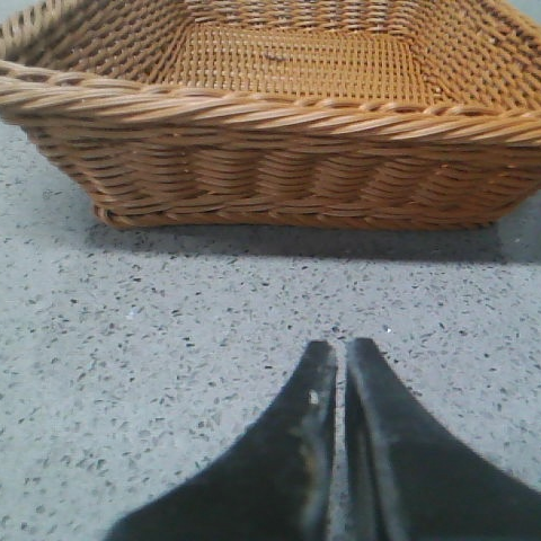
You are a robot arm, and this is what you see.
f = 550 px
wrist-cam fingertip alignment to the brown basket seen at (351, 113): 0.005m right and 0.050m up
